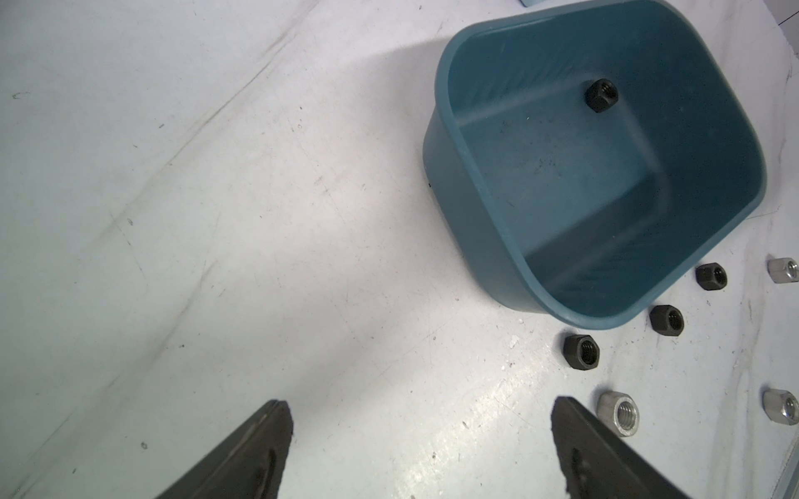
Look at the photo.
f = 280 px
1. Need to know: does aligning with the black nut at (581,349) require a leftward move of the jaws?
no
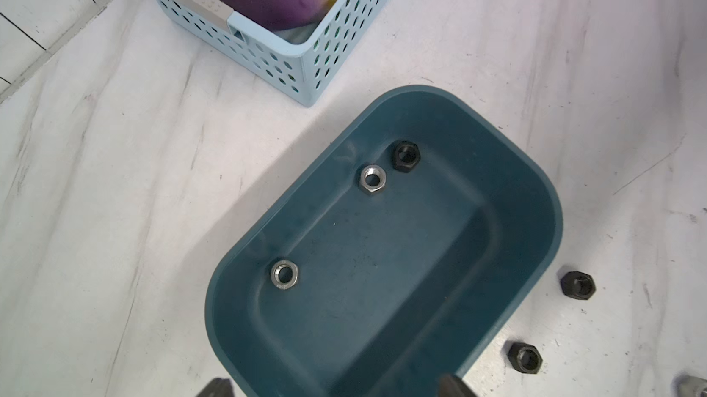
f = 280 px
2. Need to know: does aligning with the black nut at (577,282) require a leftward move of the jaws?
no
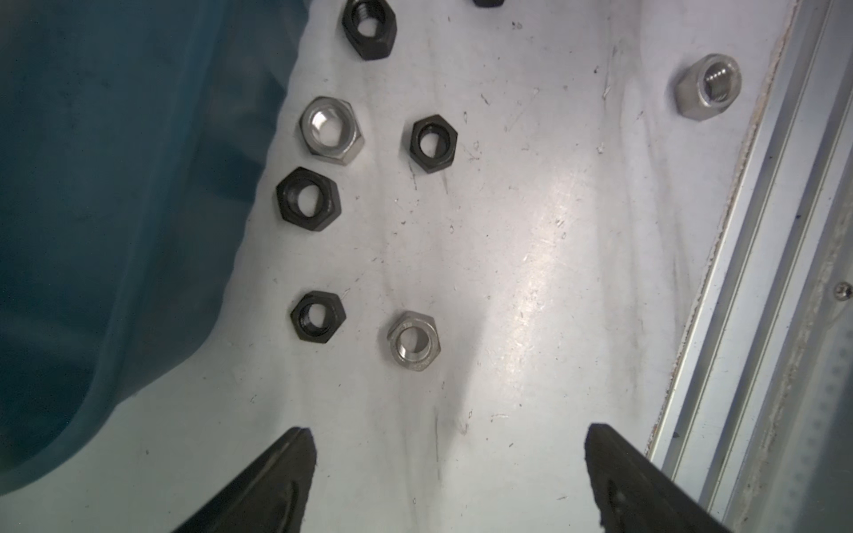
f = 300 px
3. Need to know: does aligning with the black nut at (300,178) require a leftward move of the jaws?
yes
